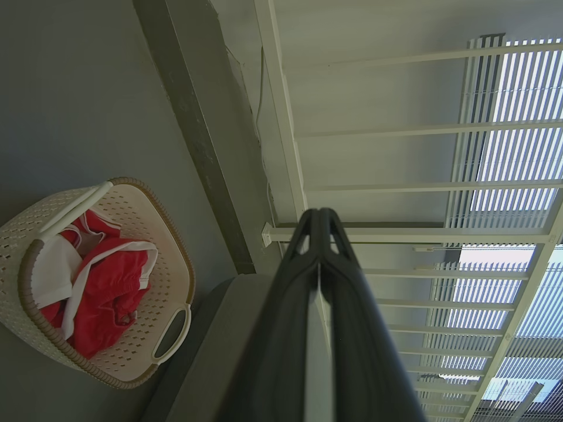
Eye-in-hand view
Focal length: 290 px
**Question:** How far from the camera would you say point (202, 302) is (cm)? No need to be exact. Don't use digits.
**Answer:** eighty-three centimetres

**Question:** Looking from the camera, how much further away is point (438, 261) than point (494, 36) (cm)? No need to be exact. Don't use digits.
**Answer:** thirty-nine centimetres

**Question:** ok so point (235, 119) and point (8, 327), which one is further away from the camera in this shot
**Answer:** point (235, 119)

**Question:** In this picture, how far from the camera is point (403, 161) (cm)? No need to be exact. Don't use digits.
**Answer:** ninety-seven centimetres

